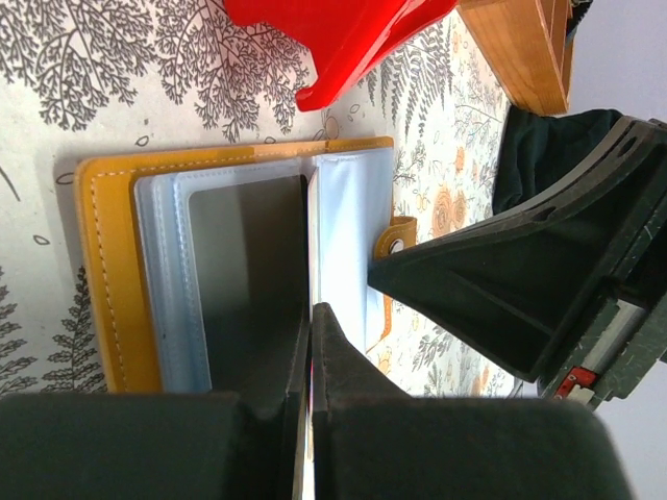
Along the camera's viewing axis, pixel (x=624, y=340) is 0.152 meters out.
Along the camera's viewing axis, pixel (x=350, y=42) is 0.108 meters out.
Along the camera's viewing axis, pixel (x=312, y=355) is 0.114 meters out.
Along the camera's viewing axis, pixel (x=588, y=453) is 0.031 meters out.
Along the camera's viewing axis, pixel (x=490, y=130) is 0.413 meters out.
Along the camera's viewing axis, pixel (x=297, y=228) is 0.153 meters out.
